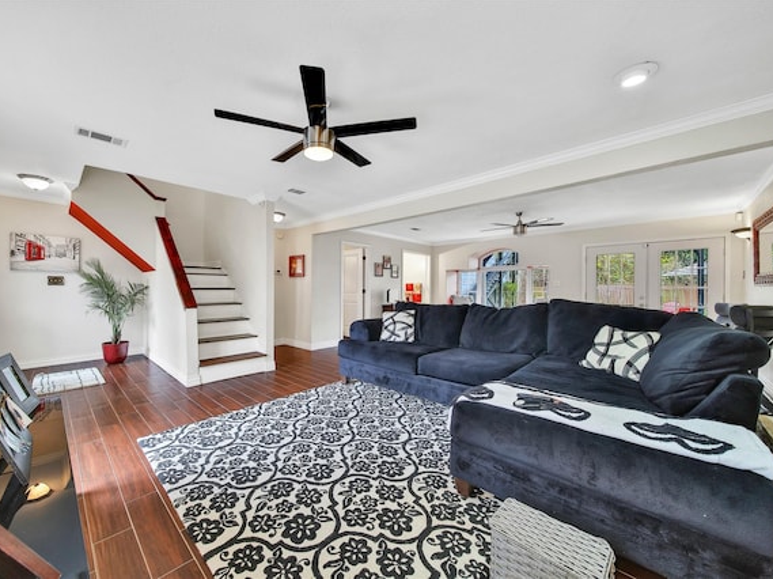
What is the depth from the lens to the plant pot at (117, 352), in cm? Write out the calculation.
Edge pixels: (102, 351), (128, 351)
Physical size across the view ≈ 35.7 cm
Size in the image = 128 - 102 = 26 px
Focal length ≈ 330 px
Depth = focal length * physical size / size in the image = 330 * 35.7 / 26 = 453.1 cm
